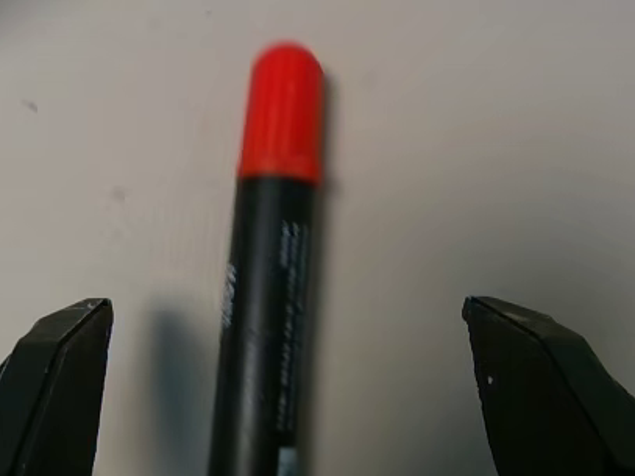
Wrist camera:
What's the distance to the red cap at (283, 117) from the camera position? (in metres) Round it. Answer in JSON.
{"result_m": 0.13}
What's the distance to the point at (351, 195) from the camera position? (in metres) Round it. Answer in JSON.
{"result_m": 0.14}
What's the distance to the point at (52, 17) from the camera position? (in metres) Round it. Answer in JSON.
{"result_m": 0.15}
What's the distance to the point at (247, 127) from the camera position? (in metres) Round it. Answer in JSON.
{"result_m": 0.13}
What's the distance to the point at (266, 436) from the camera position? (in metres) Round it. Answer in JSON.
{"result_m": 0.11}
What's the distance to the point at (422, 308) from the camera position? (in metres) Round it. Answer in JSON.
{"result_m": 0.13}
